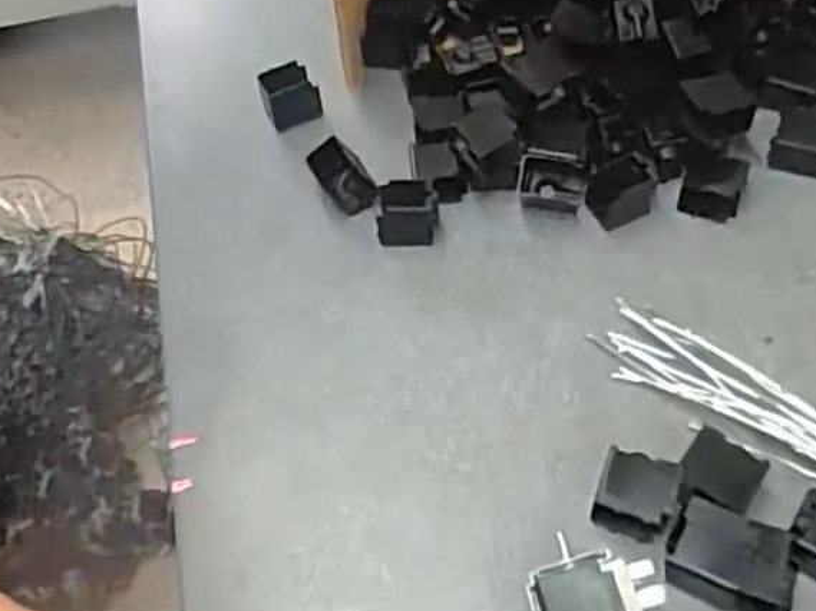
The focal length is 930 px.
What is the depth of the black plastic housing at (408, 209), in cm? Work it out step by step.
Endpoints: (408, 179), (408, 247)
Real span ≈ 4.4 cm
Span in pixels = 247 − 179 = 68 px
Depth = focal length × real span ÷ span in pixels = 930 × 4.4 ÷ 68 = 60.2 cm
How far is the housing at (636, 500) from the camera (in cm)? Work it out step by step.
Endpoints: (648, 454), (624, 536)
Real span ≈ 4.3 cm
Span in pixels = √((648 − 624)² + (536 − 454)²) = 85 px
Depth = focal length × real span ÷ span in pixels = 930 × 4.3 ÷ 85 = 47.0 cm
